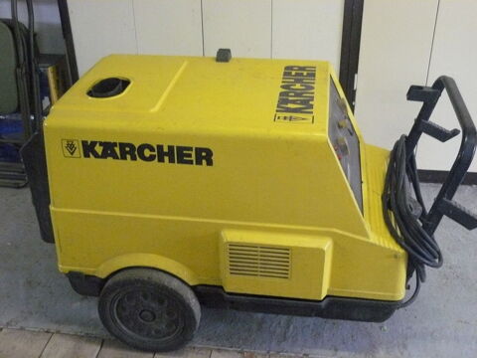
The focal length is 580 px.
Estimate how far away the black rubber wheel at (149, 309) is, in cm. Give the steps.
Endpoints: (97, 309), (200, 309)
Real span: about 31.7 cm
Span in pixels = 200 - 97 = 103 px
Distance = focal length * real span / span in pixels = 580 * 31.7 / 103 = 178.5 cm
